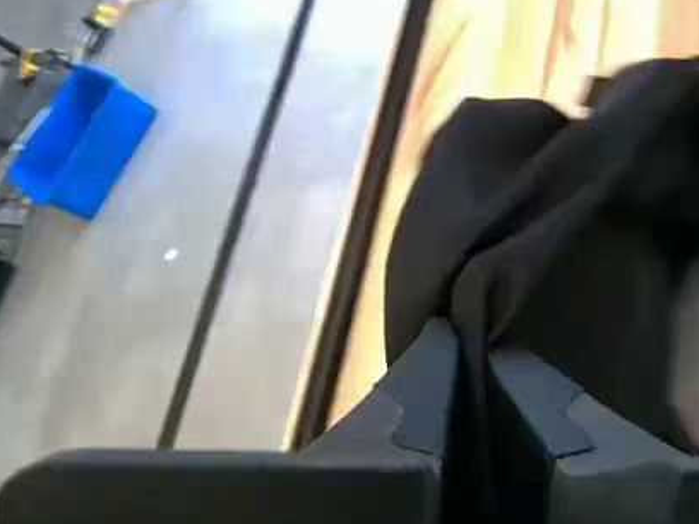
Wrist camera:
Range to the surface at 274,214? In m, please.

1.78 m

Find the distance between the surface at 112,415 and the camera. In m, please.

1.90 m

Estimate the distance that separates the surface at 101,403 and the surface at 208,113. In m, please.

1.10 m

